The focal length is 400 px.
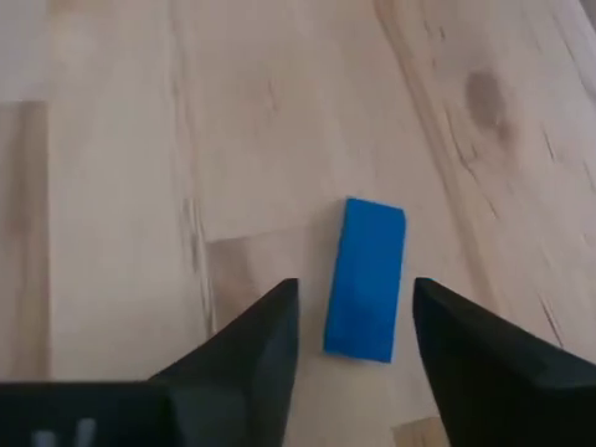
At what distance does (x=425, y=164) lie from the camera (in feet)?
0.451

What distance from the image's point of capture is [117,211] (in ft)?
0.404

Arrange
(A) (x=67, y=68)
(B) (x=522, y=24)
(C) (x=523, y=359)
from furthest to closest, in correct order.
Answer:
(B) (x=522, y=24) > (A) (x=67, y=68) > (C) (x=523, y=359)

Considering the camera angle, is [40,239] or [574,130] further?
[574,130]

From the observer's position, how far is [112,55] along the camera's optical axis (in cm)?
14.0

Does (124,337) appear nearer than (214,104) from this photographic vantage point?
Yes

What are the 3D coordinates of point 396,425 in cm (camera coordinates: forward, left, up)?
(11.1, -2.8, -5.6)

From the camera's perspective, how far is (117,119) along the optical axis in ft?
0.435

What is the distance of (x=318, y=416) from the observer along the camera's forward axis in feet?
0.360

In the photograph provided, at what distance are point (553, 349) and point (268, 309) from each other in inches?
2.05

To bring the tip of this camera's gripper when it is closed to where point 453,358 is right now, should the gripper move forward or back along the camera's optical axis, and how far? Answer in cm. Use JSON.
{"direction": "back", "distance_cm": 3.0}

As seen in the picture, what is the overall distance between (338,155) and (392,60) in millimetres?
48

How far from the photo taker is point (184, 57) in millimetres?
143

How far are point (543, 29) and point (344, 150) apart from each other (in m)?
0.109

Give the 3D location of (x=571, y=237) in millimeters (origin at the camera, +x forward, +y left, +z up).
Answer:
(133, -95, -5)

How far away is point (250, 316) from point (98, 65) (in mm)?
108

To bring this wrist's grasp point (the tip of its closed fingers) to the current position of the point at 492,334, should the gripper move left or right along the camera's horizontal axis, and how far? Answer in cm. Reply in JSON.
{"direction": "right", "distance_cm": 1.7}

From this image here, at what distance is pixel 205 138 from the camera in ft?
0.438

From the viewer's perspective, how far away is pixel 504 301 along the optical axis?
124mm

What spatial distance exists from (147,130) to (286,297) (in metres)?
0.077

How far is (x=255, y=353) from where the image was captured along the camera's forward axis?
0.215ft

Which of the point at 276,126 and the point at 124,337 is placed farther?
the point at 276,126

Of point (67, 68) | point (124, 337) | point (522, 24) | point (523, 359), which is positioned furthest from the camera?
point (522, 24)

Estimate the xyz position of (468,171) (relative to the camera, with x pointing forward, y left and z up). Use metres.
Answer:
(0.138, -0.060, 0.018)

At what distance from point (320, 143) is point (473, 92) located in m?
0.065

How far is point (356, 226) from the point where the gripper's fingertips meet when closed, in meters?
0.024

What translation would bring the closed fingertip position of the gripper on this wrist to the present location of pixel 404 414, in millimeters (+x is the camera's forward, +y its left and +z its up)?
(3, -12, -35)
